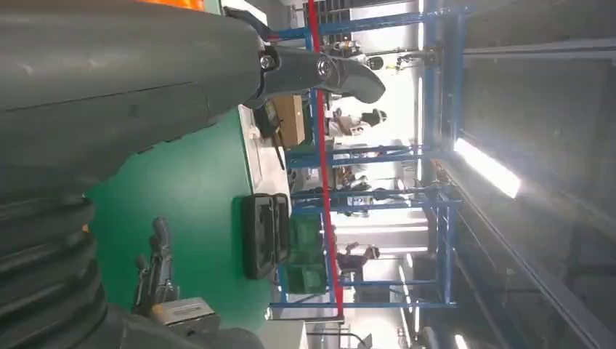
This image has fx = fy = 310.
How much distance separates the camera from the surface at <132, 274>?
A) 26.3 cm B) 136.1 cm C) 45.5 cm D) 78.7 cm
C) 45.5 cm
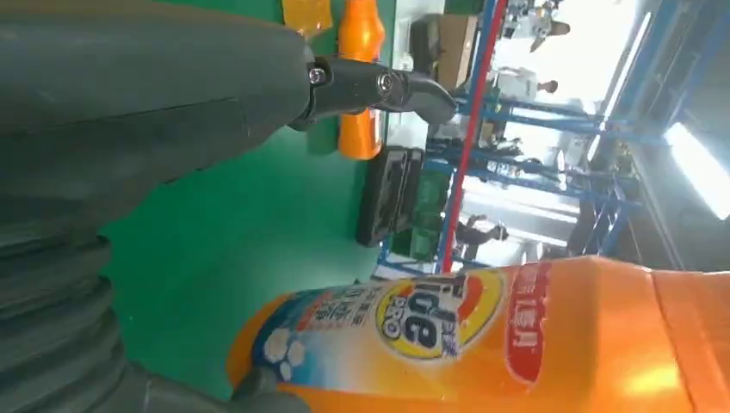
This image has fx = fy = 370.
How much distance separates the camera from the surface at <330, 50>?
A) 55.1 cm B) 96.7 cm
A) 55.1 cm
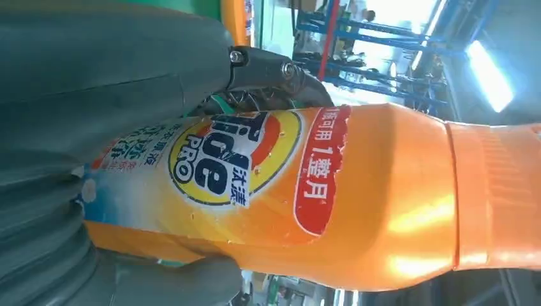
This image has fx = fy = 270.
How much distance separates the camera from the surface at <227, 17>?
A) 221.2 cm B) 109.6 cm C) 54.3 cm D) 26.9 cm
C) 54.3 cm
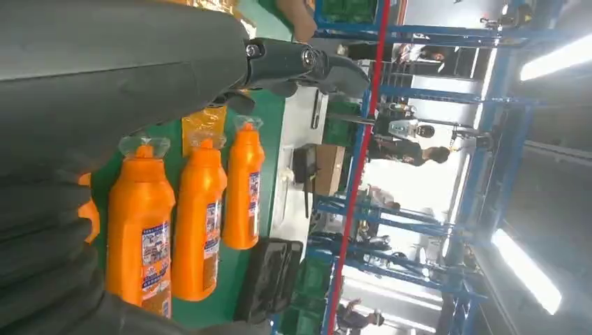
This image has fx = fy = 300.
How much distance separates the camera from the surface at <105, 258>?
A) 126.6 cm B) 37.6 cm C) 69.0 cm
B) 37.6 cm
